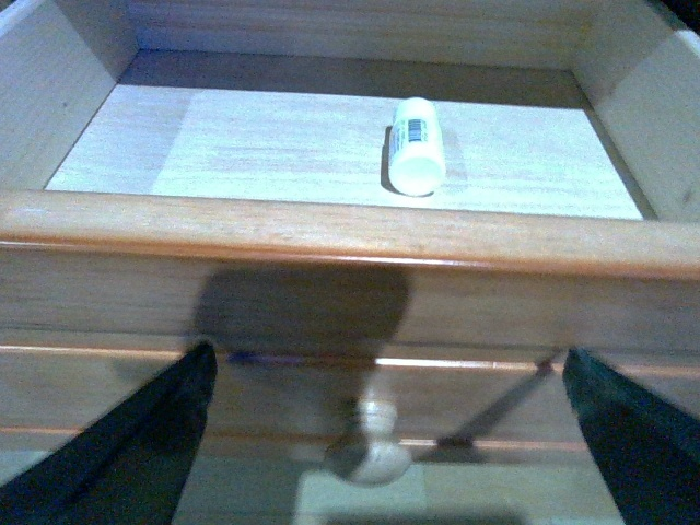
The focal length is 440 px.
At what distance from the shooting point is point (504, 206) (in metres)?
0.240

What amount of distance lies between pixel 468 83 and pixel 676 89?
0.136 meters

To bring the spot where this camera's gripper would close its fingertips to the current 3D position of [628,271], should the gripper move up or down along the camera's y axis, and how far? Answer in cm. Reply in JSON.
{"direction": "up", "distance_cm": 2.1}

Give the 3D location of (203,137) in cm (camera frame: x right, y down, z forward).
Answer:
(-8.9, -8.0, 26.6)

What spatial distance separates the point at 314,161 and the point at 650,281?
20.1 centimetres

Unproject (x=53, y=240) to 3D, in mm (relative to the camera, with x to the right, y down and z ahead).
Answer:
(-54, -5, 79)

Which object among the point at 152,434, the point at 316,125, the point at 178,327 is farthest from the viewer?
the point at 316,125

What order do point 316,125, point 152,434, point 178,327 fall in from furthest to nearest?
point 316,125
point 178,327
point 152,434

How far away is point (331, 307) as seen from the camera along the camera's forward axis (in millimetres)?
91

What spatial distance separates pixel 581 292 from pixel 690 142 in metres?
0.186

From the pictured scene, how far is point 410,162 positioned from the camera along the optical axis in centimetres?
23.1

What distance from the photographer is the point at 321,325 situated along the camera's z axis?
0.096 meters

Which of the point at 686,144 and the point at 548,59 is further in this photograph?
the point at 548,59

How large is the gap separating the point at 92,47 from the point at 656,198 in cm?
33.9

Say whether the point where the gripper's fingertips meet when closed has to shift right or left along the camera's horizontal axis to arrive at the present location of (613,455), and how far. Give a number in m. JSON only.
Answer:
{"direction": "right", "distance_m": 0.043}

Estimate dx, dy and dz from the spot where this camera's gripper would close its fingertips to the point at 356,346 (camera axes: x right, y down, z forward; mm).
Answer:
(-7, -3, 2)

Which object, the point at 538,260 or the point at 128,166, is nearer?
the point at 538,260

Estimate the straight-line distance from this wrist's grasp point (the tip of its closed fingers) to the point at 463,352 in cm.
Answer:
1.9

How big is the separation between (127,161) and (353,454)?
210 mm

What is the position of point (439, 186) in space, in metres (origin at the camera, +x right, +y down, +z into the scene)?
(0.050, -0.045, 0.241)

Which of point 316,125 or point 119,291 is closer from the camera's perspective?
point 119,291

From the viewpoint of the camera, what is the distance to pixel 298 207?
87 mm

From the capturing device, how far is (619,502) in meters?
0.084

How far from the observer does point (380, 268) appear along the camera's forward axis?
81 mm

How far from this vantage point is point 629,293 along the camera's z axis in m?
0.087

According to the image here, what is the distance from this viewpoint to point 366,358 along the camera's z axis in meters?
0.108

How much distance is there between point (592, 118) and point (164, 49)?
317 mm
